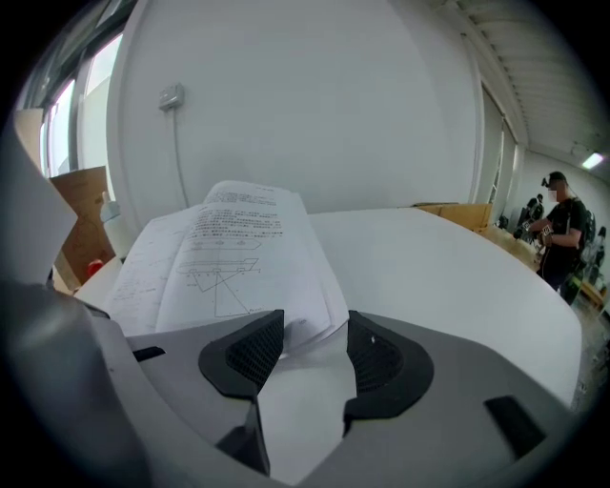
nearer the camera? pixel (406, 335) or pixel (304, 130)
Tell me briefly. It's pixel (406, 335).
Please tell me whether pixel (355, 294) or pixel (362, 340) is farther from the camera. Tell me briefly. Pixel (355, 294) is farther.
Pixel (392, 305) is it farther from camera than pixel (358, 361)? Write 1 for yes and 0 for no. 1
In this photo, does pixel (419, 211) lie less than 20 cm from the point the shot was taken from? Write 1 for yes and 0 for no. 0
What's the straight distance from pixel (304, 130) over to pixel (358, 361), in cm? Roughly is fine. Tell me briefly. Roughly 60 cm.
distance pixel (355, 294) and pixel (406, 335)
(in cm) Roughly is fine. Tell me briefly. It comes to 9 cm.
